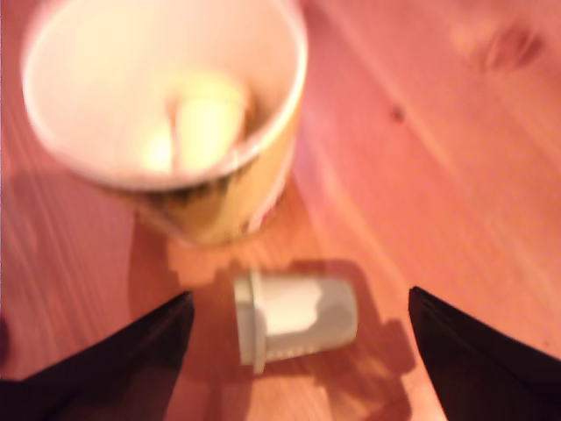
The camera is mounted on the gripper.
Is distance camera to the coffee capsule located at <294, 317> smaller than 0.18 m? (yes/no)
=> yes
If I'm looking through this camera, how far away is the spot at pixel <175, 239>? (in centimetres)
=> I'd estimate 17.3 cm.
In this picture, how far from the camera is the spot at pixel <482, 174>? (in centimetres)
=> Around 18.7 cm.
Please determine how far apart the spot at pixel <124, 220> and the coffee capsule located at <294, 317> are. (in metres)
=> That's roughly 0.096 m.
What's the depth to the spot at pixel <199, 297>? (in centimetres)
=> 17.1 cm.
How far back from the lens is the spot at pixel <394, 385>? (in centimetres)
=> That's 15.6 cm.
